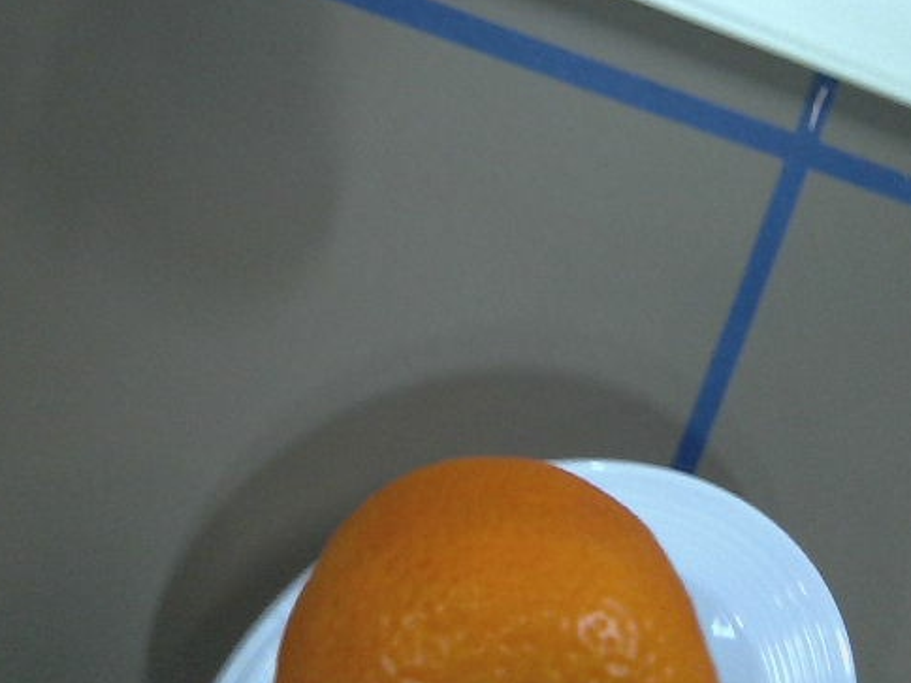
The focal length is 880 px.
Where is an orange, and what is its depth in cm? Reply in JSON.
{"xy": [488, 578], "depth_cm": 14.0}
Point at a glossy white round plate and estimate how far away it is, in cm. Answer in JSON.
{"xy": [772, 623], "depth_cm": 27.9}
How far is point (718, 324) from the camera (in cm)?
29.9
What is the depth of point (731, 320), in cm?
30.0
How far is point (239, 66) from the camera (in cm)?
25.3
